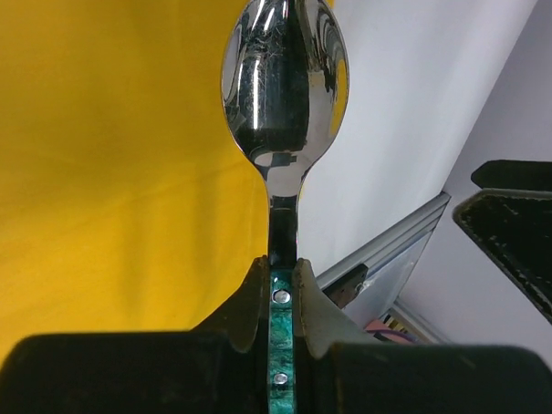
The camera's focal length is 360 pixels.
Operator: If you measured from the camera, would the metal spoon at pixel 285,78 or the surface at 88,164 be closer?
Robot: The metal spoon at pixel 285,78
Operator: If you measured from the camera, would the surface at 375,89 or the surface at 23,235 be closer?
Robot: The surface at 23,235
Operator: If you measured from the camera, would the surface at 294,157 or the surface at 282,304 be closer?
Robot: The surface at 282,304
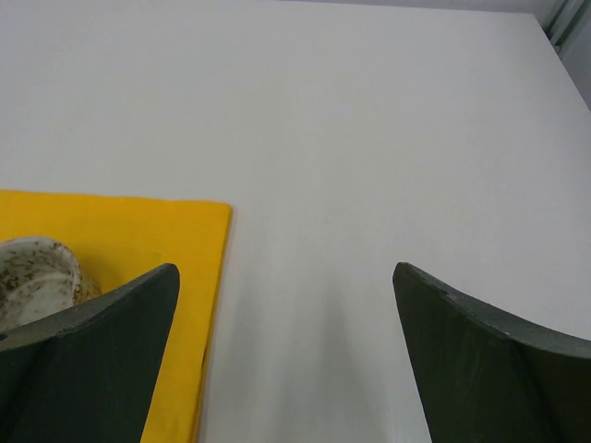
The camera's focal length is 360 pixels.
Operator: If you measured from the camera, would the surface at 500,91 or the mat at pixel 166,249 be closer?
Robot: The mat at pixel 166,249
Operator: If you measured from the camera, would the surface at 265,56 or the surface at 312,261 be closer?
Robot: The surface at 312,261
Operator: If you measured from the camera, would the surface at 433,41 or the surface at 387,411 be closer?
Robot: The surface at 387,411
